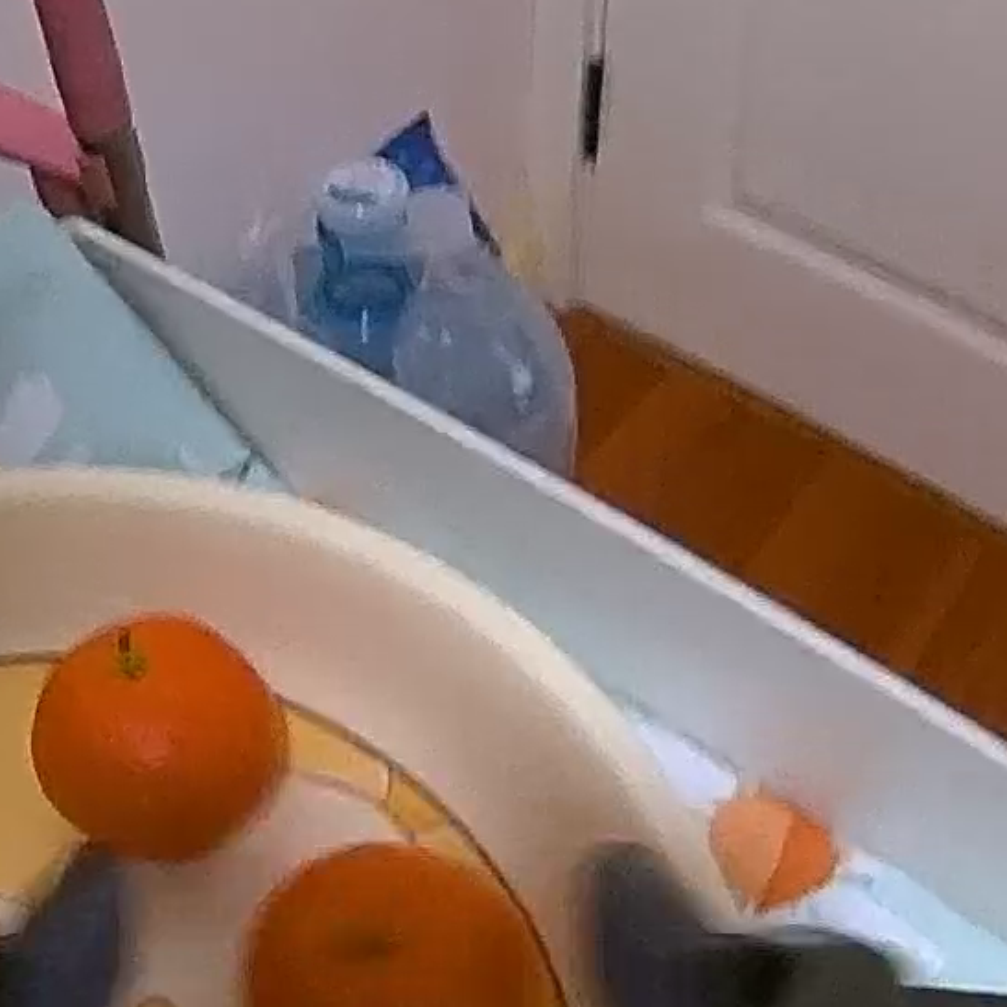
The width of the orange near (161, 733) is 3.5 centimeters.
